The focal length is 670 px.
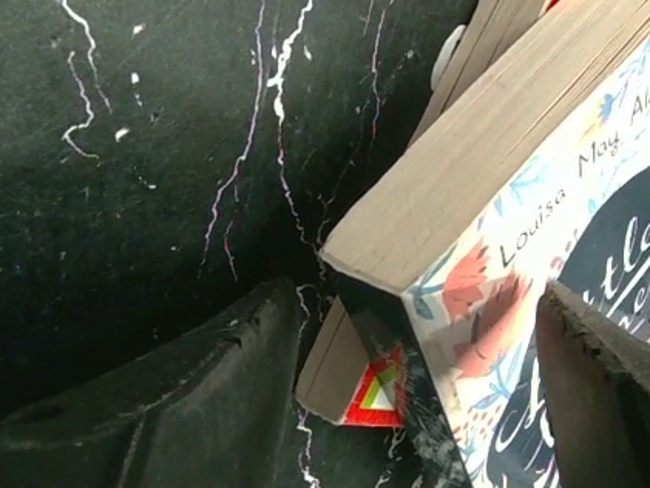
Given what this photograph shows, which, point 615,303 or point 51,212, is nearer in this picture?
point 51,212

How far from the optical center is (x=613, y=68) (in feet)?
0.449

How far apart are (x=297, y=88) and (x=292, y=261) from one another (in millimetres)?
39

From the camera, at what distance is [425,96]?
0.166m

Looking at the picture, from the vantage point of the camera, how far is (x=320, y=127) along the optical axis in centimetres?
14.4

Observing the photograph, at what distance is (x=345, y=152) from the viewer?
6.00 inches

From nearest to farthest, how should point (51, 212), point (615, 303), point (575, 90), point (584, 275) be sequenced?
point (51, 212) < point (575, 90) < point (584, 275) < point (615, 303)

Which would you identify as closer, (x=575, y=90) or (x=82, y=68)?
(x=82, y=68)

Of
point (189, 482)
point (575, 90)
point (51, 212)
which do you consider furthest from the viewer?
point (575, 90)

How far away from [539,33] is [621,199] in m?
0.051

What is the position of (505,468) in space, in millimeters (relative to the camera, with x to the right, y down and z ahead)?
(50, 62, 182)

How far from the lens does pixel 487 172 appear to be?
12.8 centimetres

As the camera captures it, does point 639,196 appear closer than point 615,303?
Yes

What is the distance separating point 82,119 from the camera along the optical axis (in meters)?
0.108

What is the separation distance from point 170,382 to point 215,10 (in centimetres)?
6.3

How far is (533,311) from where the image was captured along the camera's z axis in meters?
0.157

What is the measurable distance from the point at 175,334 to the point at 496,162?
71mm

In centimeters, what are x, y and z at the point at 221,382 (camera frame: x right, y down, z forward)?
(-1.4, 1.9, 9.8)

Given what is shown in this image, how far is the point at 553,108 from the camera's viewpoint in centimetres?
13.4

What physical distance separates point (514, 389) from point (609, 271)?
0.152ft

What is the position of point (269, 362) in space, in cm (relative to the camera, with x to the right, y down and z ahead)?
(-1.0, 2.2, 12.7)

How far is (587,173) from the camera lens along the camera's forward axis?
0.148 metres

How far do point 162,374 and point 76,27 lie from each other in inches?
2.03
